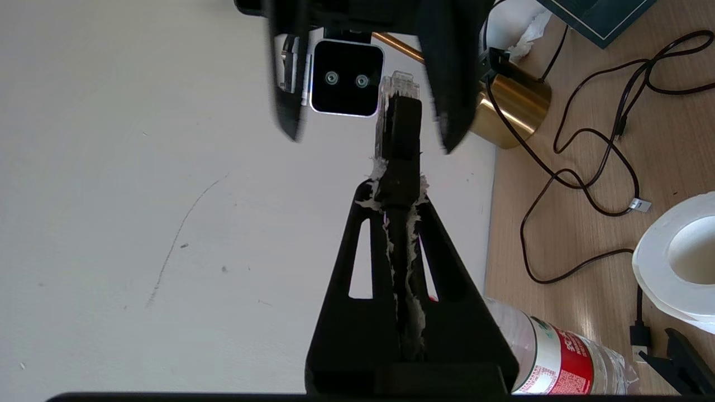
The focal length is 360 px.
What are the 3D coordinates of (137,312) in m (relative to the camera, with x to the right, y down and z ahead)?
(-0.212, 0.103, 0.345)

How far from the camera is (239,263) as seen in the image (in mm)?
397

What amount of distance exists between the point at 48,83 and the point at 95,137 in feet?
0.26

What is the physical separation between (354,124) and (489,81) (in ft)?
0.68

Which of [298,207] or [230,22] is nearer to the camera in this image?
[298,207]

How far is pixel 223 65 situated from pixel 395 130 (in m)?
0.46

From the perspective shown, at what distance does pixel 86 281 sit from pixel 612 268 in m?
0.51

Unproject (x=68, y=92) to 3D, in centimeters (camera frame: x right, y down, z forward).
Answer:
(-32.1, -12.6, 39.8)

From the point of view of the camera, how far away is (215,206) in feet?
1.35

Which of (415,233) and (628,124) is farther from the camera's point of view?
(628,124)

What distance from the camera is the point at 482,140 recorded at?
24.21 inches

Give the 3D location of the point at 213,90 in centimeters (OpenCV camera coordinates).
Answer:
(-18.5, -14.9, 46.5)

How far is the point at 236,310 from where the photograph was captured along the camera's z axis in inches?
14.87

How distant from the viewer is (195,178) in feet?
1.36

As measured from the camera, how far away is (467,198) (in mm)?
557

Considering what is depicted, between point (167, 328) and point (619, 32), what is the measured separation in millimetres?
645

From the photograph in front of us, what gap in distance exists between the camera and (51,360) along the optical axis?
1.016ft

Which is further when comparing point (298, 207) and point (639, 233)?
point (298, 207)

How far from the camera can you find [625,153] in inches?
15.37

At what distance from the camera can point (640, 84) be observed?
410 mm

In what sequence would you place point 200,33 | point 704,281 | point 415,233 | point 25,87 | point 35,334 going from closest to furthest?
point 415,233 < point 704,281 < point 35,334 < point 25,87 < point 200,33

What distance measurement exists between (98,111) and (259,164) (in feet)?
0.60

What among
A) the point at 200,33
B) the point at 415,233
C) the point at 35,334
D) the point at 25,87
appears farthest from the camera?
the point at 200,33
